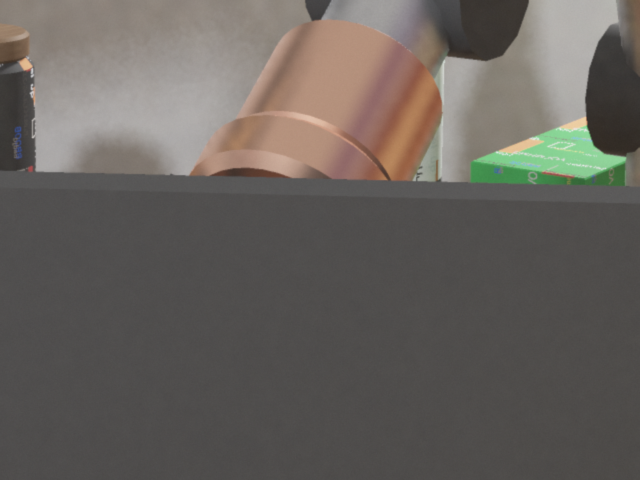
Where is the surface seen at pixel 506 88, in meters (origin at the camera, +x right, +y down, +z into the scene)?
(0.129, -0.105, 1.780)

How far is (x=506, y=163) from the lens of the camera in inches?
56.08

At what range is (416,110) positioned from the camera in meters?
1.007

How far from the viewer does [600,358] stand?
0.740m

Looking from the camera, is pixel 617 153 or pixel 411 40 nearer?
pixel 411 40

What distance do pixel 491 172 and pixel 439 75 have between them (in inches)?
4.54

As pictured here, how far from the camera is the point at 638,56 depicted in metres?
1.263

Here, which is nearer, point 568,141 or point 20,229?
point 20,229

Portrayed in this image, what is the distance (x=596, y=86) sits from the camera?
128.1 centimetres

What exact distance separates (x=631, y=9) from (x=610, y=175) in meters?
0.186

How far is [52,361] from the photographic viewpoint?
0.751m

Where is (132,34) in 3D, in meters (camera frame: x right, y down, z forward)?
(-0.130, -0.142, 1.785)

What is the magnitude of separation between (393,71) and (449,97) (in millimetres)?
783

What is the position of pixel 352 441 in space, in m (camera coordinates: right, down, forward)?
(0.009, 0.059, 0.752)

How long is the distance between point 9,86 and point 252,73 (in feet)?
1.065

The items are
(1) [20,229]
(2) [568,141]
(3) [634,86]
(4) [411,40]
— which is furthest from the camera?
(2) [568,141]

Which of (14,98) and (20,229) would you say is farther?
(14,98)

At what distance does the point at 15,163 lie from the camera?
150.7 centimetres

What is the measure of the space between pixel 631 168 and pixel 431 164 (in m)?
0.249

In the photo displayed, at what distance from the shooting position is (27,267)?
29.28 inches

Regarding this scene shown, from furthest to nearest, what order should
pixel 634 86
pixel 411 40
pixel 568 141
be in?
pixel 568 141
pixel 634 86
pixel 411 40

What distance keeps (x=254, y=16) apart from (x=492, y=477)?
105.3cm

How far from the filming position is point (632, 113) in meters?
1.274
